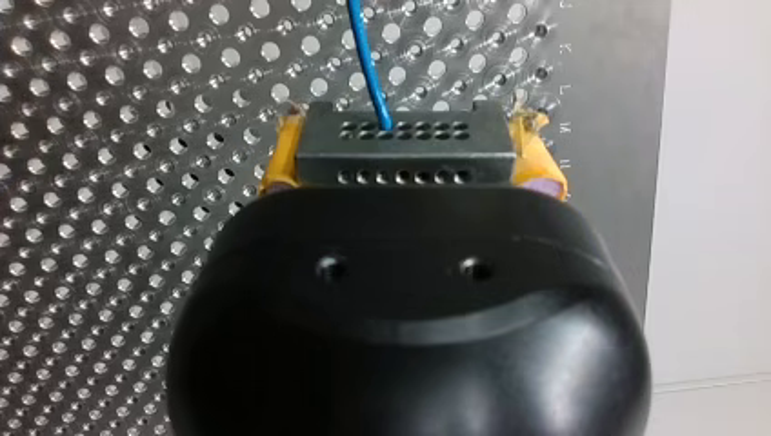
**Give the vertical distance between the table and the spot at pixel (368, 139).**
about 6.7 inches

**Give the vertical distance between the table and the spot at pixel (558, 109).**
about 0.0 inches

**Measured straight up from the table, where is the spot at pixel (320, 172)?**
about 6.8 inches

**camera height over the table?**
about 11.1 inches

